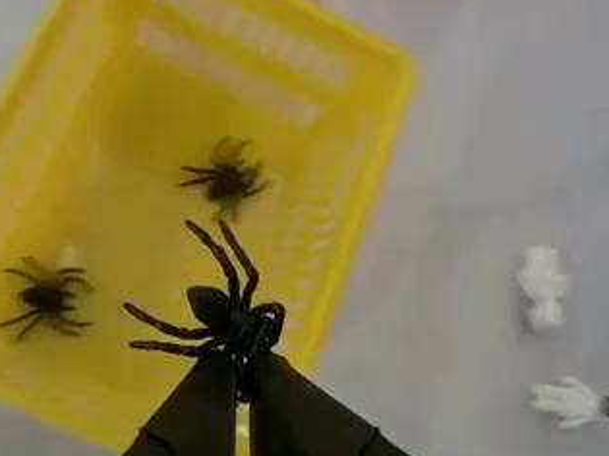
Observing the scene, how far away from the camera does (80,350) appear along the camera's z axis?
20.3 centimetres

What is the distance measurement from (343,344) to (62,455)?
0.366ft

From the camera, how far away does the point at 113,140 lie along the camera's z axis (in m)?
0.23

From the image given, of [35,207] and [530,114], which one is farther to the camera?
[530,114]

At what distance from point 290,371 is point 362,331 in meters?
0.15

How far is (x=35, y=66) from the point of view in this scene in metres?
0.18

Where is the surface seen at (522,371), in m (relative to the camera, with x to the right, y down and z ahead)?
(0.087, 0.059, 0.270)

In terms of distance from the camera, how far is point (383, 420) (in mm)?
243

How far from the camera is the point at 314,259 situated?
0.20 m

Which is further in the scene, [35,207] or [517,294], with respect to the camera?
[517,294]

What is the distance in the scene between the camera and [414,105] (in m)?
0.29

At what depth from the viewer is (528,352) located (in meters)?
0.27

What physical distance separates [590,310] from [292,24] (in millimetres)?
178

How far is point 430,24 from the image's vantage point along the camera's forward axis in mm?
304

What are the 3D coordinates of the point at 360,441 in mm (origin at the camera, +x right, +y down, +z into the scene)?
(6, 25, 74)

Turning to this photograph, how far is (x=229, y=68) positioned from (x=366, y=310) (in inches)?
4.20

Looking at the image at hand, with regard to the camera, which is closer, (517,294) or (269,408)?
(269,408)
